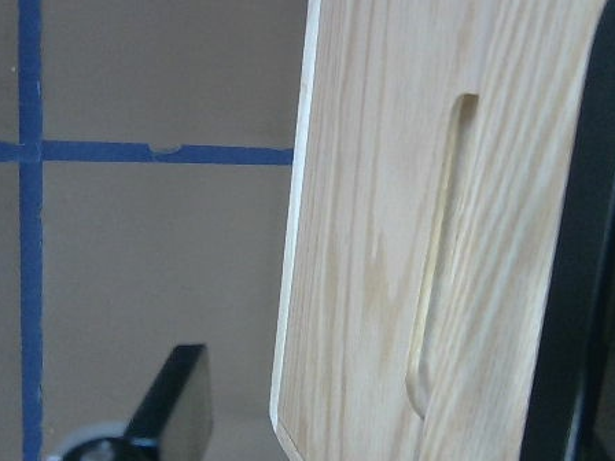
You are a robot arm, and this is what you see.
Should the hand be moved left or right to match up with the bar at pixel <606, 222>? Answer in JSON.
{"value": "right"}
